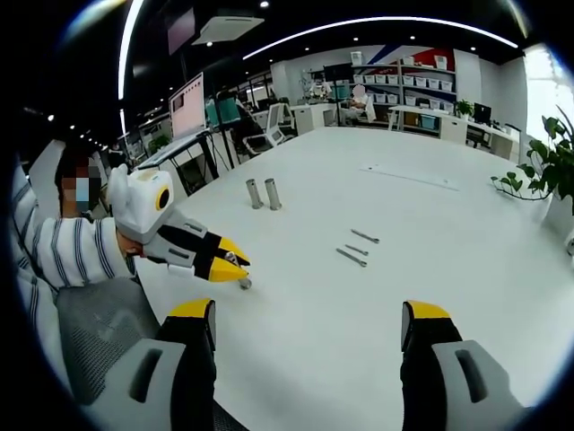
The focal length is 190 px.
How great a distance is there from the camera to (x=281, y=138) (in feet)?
7.611

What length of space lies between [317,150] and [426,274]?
60.1cm

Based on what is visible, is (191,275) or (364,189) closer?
(191,275)

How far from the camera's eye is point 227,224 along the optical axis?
1.270ft

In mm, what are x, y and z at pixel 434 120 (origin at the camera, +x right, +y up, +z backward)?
(3309, 2418, -3308)

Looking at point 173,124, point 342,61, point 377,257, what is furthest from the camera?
point 342,61

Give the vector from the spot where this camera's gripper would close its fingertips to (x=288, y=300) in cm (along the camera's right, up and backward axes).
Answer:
(-1.8, -4.0, -10.0)

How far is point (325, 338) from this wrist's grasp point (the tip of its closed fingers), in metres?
0.088

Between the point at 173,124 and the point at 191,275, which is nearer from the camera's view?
the point at 191,275

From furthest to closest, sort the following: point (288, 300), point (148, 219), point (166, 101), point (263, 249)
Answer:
1. point (166, 101)
2. point (263, 249)
3. point (288, 300)
4. point (148, 219)

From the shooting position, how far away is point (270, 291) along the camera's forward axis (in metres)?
0.239

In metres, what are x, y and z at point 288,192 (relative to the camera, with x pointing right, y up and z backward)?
(-0.027, 0.064, -0.452)

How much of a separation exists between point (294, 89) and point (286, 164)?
19.663ft

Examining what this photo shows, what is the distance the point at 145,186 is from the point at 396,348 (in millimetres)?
305

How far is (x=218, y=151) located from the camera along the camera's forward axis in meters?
1.960

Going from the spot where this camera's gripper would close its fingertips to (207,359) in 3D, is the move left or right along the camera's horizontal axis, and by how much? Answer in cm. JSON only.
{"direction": "left", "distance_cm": 5.0}

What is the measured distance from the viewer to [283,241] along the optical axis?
31.7 centimetres

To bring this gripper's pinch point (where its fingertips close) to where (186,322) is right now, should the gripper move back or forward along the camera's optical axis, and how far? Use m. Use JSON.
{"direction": "back", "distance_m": 0.051}

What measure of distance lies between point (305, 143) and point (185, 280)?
0.740 m

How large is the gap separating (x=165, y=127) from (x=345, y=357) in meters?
6.114

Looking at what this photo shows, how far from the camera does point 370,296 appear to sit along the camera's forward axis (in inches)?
8.20

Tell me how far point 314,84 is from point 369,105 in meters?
1.607

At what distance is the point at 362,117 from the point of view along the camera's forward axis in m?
3.803

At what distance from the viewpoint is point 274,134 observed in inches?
87.95

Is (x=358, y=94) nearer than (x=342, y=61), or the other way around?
(x=358, y=94)

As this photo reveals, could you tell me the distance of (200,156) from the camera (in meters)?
2.059

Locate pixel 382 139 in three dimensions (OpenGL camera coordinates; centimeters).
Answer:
(37.4, 35.9, -74.5)
